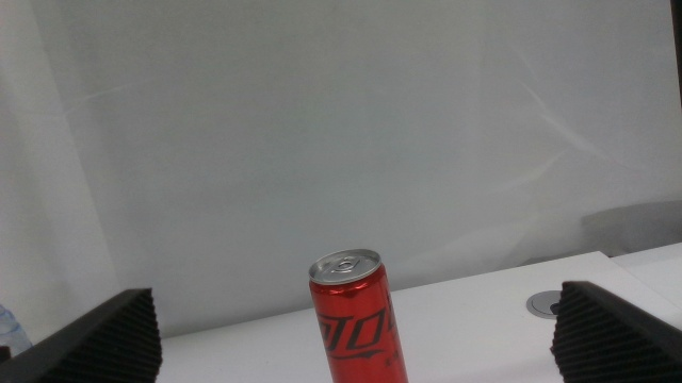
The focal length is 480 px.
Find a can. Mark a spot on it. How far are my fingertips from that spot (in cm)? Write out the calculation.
Where the fingertips would meet: at (364, 323), depth: about 11.9 cm
Can: at (357, 318), depth: about 30.5 cm
Forward = object depth - fingertip depth = 30.5 - 11.9 = 18.6 cm
Right of the fingertips: about 0.7 cm
Down from the fingertips: about 4.7 cm
Distance = sqrt(forward^2 + right^2 + down^2) = sqrt(18.6^2 + 0.7^2 + 4.7^2) = 19.2 cm
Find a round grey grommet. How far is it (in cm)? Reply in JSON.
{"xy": [549, 303], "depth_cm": 49.8}
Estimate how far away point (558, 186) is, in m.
0.61
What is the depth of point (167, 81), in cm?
53.8
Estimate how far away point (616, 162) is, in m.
0.61
